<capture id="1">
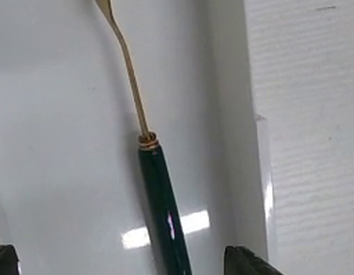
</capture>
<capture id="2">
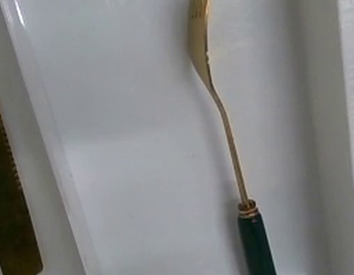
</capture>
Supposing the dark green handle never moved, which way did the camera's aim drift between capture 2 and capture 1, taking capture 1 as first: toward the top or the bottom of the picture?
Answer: the top
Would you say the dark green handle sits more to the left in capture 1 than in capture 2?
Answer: yes
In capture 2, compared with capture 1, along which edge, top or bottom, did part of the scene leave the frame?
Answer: bottom
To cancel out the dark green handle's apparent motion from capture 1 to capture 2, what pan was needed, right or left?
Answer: right
